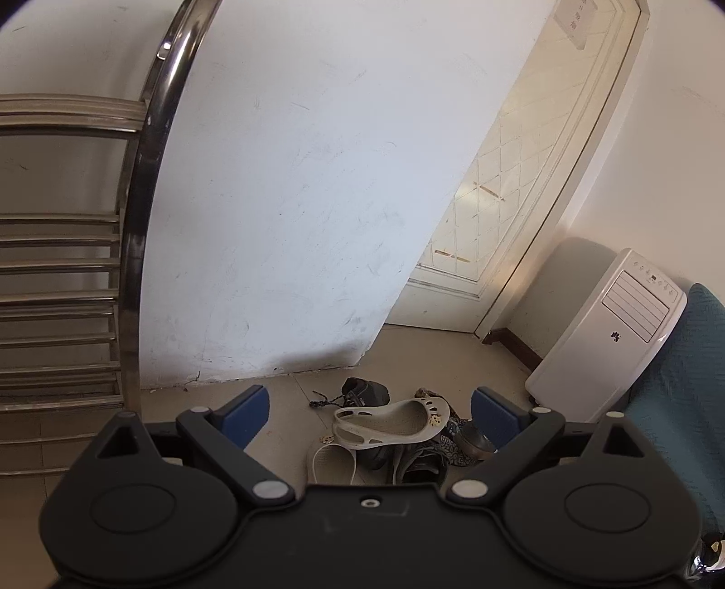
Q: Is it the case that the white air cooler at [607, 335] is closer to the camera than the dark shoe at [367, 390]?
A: No
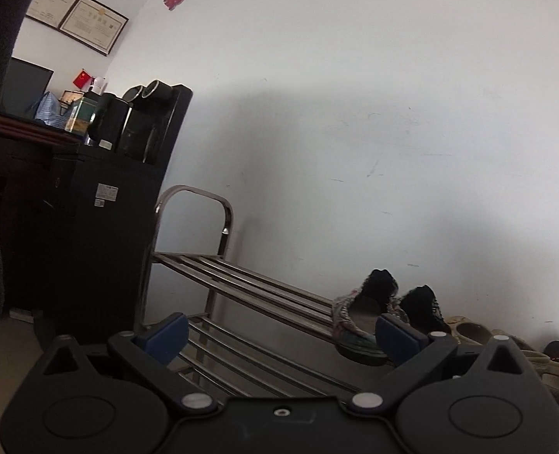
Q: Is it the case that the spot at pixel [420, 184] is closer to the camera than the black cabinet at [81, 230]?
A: Yes
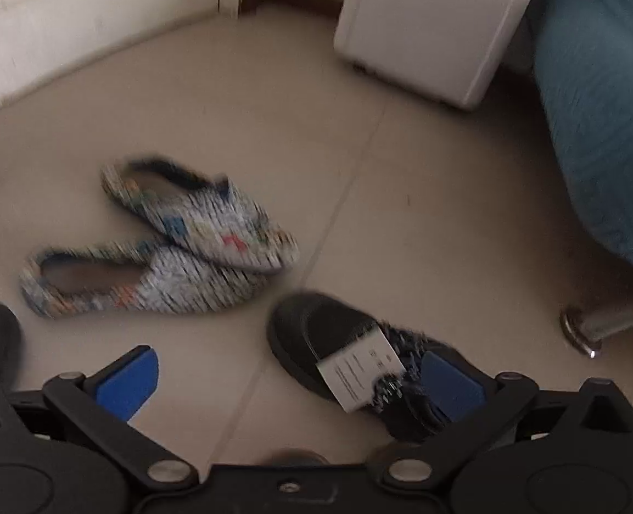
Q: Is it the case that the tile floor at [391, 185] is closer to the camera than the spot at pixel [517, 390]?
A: No
